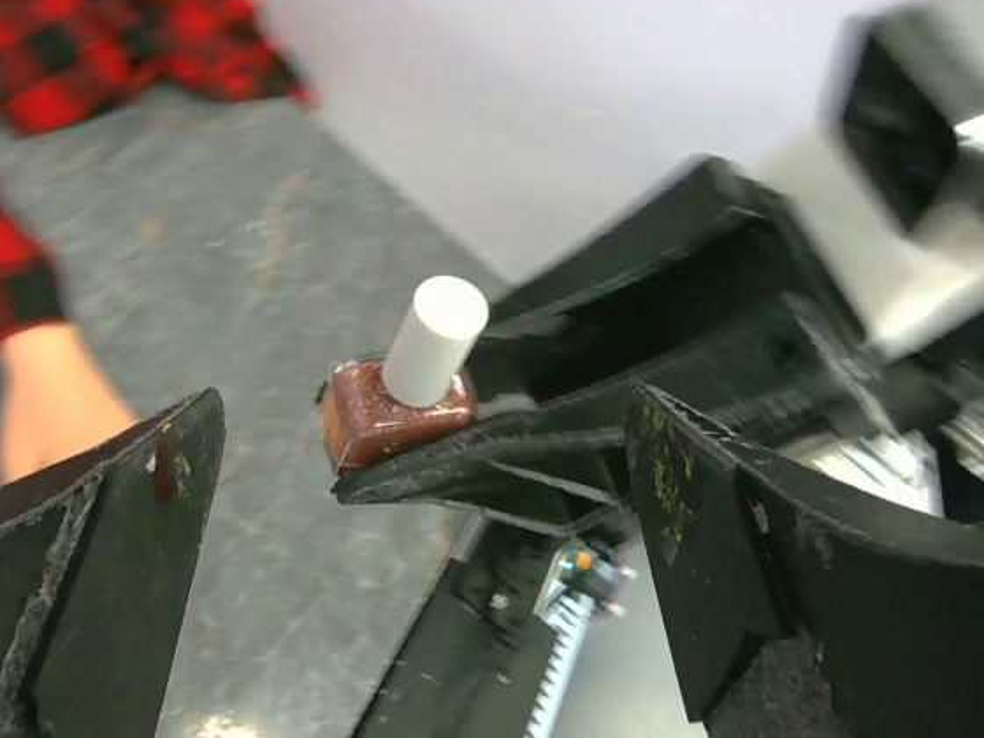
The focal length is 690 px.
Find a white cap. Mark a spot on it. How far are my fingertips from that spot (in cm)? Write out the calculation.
Where the fingertips would meet: at (424, 405), depth ≈ 14.9 cm
White cap: at (447, 317), depth ≈ 14.1 cm
Forward = object depth − fingertip depth = 14.1 − 14.9 = -0.8 cm
Right of the fingertips ≈ 0.5 cm
Down from the fingertips ≈ -1.9 cm
Total distance = √(forward² + right² + down²) = √((-0.8)² + 0.5² + (-1.9)²) = 2.1 cm
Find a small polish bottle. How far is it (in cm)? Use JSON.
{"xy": [405, 399], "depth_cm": 16.4}
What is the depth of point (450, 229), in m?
0.846
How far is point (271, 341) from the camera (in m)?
0.583
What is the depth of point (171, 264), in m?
0.576
